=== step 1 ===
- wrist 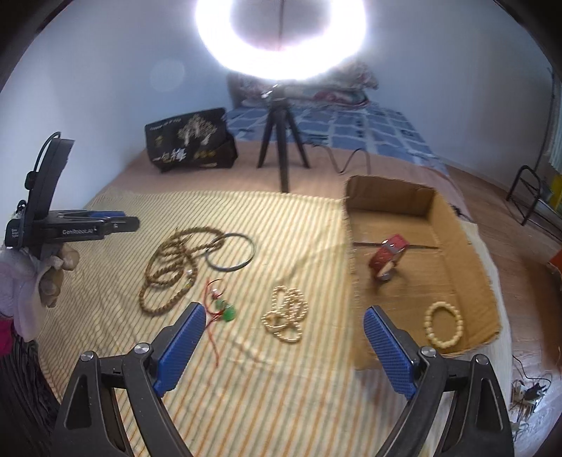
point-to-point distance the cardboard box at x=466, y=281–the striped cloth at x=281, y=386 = 25.7 cm
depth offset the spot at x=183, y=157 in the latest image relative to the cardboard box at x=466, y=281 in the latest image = 23.7 cm
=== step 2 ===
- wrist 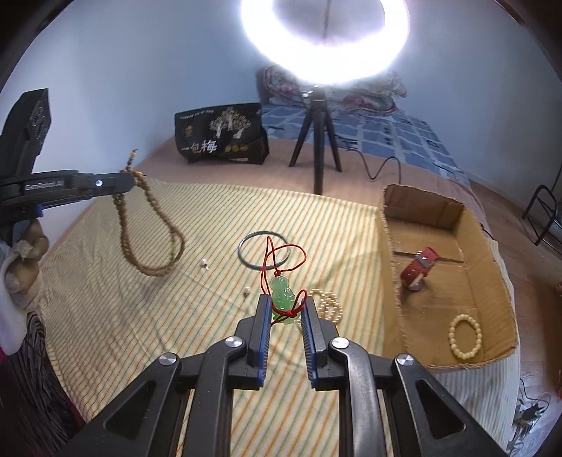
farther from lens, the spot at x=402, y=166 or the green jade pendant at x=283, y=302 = The spot at x=402, y=166
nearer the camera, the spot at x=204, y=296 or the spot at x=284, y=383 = The spot at x=284, y=383
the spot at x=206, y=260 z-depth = 27.7 cm
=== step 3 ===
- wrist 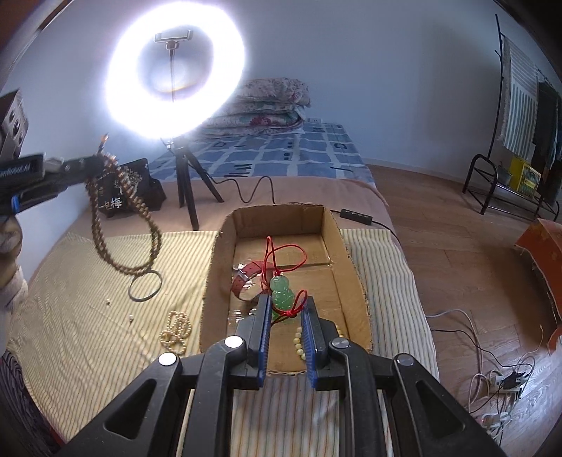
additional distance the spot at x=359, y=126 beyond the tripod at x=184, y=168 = 98.8 cm
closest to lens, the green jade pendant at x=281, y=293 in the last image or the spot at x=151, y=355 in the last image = The green jade pendant at x=281, y=293 in the last image
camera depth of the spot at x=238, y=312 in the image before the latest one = 23.0 cm
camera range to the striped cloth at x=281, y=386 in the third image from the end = 17.5 cm
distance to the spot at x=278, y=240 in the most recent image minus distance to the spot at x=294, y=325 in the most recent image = 11.9 cm
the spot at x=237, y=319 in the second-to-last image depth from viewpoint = 22.4 cm
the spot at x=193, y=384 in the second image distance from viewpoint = 6.2 cm
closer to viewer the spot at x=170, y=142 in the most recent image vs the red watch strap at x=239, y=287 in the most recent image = The red watch strap at x=239, y=287 in the most recent image
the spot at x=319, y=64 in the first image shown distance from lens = 25.4 cm
